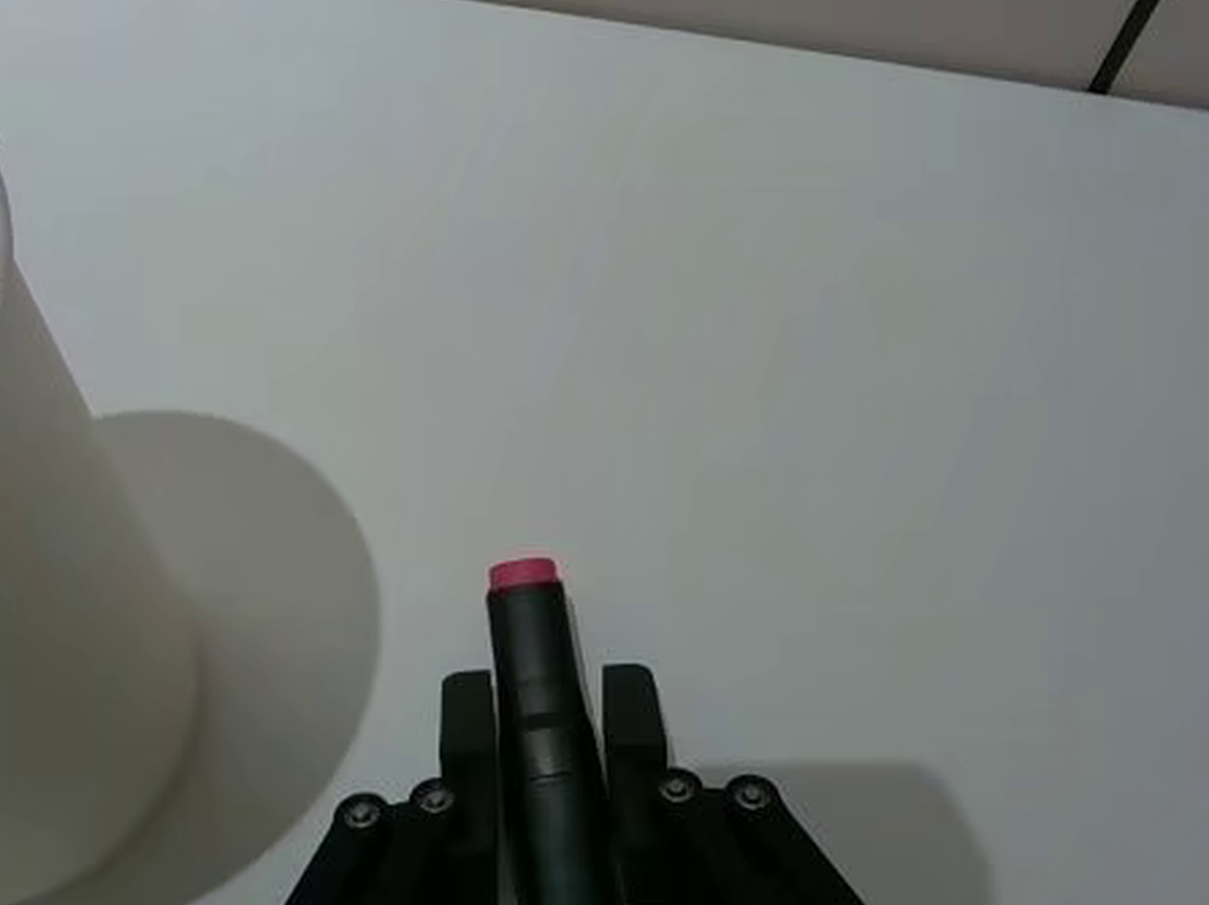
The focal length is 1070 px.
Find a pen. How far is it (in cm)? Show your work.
Position in the image: (543, 738)
Edge pixels: (501, 750), (595, 738)
Size in pixels = √((595 - 501)² + (750 - 738)²) = 95 px
Real size ≈ 1.3 cm
Distance from the camera = focal length · real size / size in pixels = 1070 · 1.3 / 95 = 14.6 cm
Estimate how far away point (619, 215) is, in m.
0.23
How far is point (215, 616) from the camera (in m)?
0.19
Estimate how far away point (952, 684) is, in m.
0.18
